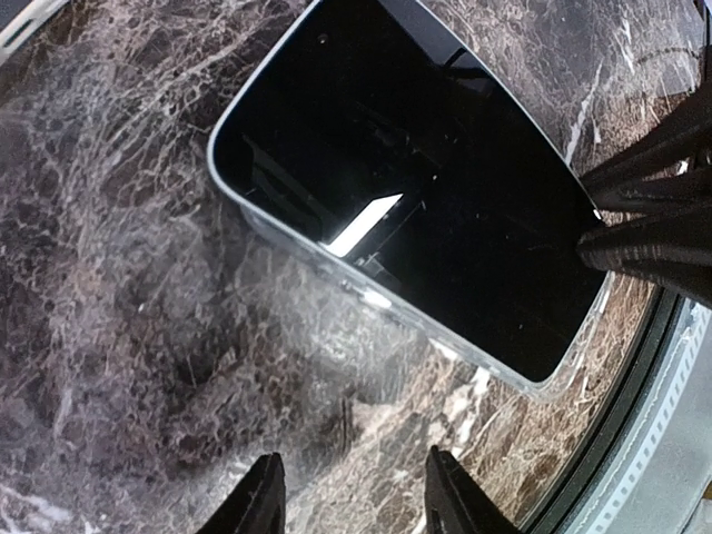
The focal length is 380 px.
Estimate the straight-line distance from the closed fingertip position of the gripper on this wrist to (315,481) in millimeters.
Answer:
29

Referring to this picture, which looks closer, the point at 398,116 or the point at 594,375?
the point at 398,116

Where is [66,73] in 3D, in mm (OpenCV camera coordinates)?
(-79, -55, 77)

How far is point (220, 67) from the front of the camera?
0.305ft

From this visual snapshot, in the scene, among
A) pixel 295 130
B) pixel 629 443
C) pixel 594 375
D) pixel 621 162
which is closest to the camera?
pixel 295 130

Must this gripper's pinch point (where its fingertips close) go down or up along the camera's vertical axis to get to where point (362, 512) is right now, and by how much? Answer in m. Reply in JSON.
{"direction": "down", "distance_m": 0.035}

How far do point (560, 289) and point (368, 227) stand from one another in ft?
0.26

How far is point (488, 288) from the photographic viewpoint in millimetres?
113

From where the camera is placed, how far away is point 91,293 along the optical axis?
86 millimetres

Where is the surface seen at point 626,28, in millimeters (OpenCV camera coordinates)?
(177, -152, 162)

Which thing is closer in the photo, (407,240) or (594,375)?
(407,240)

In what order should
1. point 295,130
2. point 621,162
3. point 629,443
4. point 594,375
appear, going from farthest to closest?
point 629,443
point 594,375
point 621,162
point 295,130

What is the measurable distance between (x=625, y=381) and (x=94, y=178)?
0.26 meters

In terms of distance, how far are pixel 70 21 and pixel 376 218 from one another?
10.9 cm

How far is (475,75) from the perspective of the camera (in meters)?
0.10

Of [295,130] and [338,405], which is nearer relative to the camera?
[295,130]

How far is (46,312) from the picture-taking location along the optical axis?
82 millimetres

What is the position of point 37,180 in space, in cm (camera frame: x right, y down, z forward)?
(-8.4, -2.4, 7.8)

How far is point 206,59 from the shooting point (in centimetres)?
9.1

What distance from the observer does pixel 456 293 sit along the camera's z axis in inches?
4.32

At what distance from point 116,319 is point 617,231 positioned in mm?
153

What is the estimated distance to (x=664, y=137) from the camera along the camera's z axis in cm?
8.8

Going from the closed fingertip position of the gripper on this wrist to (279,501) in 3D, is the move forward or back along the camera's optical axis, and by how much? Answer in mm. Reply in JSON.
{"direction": "back", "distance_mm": 23}

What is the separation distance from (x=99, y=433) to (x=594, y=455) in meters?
0.24

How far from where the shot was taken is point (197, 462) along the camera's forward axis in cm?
9.9

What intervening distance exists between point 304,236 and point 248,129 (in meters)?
0.03

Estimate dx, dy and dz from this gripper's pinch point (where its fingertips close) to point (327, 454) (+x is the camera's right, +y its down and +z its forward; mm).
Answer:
(-9, 6, 21)
